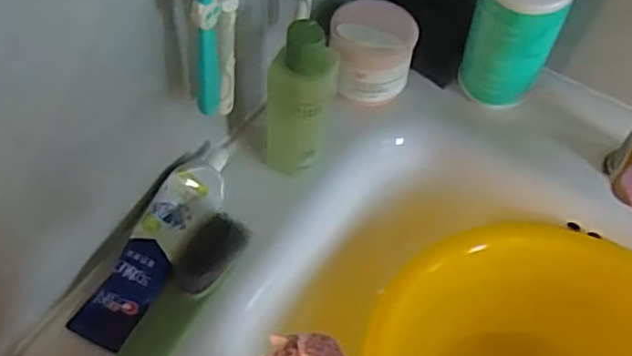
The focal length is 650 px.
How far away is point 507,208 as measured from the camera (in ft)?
1.91

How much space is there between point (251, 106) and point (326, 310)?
0.19 metres

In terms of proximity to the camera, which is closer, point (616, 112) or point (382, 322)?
point (382, 322)

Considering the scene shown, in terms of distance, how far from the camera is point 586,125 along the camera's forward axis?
1.849 ft

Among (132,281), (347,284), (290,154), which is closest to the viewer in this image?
(132,281)

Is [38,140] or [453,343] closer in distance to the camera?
[38,140]

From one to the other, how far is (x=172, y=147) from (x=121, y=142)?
6.3cm

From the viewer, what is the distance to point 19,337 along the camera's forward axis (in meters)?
0.44

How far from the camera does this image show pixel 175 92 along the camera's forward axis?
454 millimetres

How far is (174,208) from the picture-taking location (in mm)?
486

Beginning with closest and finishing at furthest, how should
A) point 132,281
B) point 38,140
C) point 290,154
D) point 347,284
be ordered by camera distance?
point 38,140, point 132,281, point 290,154, point 347,284

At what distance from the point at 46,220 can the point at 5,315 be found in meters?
0.07

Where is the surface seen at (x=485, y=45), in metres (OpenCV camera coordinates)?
(0.141, -0.110, 0.534)

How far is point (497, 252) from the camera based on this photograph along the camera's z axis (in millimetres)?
584

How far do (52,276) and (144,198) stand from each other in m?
0.09

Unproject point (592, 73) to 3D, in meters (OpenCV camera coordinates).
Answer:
(0.255, -0.097, 0.595)

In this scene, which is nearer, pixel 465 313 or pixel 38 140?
pixel 38 140

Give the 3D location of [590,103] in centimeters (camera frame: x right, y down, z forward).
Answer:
(25.1, -6.8, 59.0)

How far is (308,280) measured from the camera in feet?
1.83

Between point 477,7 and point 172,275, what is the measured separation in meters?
0.32

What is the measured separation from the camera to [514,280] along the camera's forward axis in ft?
1.91

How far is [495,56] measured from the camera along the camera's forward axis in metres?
0.53

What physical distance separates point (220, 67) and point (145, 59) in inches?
1.87
